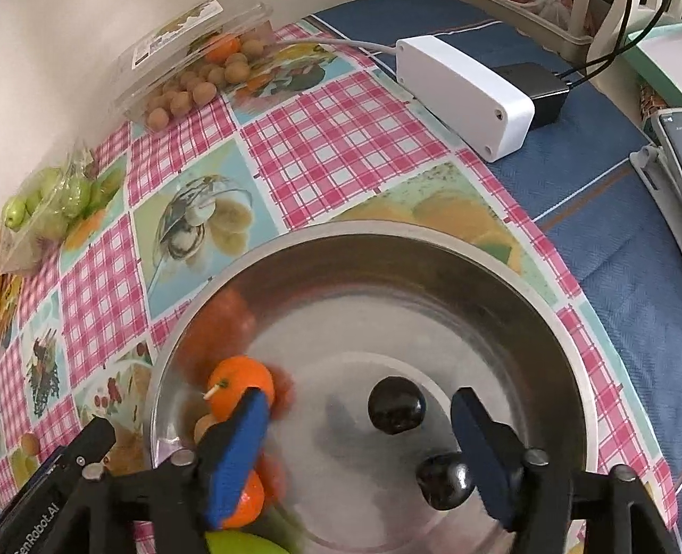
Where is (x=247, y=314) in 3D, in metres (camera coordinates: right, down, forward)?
(-0.053, 0.021, 0.179)

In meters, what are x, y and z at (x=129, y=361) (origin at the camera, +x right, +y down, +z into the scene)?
(-0.161, 0.059, 0.203)

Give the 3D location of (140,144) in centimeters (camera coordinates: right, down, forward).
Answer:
(-23.3, -15.9, 30.6)

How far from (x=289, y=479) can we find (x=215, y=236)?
0.168m

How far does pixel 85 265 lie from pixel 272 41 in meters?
0.300

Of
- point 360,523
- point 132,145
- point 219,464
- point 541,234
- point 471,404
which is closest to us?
point 219,464

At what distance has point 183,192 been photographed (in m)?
0.247

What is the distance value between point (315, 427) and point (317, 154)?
0.602 ft

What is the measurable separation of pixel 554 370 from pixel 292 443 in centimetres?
14.1

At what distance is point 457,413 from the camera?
98 millimetres

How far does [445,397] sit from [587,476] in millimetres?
101

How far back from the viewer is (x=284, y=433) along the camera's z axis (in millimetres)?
165

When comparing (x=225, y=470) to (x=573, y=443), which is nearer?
(x=225, y=470)

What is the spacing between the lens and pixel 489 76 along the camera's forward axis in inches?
6.67

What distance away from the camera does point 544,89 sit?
173 millimetres

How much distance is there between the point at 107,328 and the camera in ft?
0.724

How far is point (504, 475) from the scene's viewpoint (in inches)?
2.31

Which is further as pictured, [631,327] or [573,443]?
[631,327]

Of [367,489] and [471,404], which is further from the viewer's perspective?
[367,489]

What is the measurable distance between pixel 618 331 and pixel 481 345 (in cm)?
9.5

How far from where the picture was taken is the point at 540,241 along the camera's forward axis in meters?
0.173

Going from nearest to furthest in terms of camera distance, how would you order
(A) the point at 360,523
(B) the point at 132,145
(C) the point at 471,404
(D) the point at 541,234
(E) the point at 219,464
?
(E) the point at 219,464 → (C) the point at 471,404 → (A) the point at 360,523 → (D) the point at 541,234 → (B) the point at 132,145

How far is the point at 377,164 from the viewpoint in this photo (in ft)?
0.707
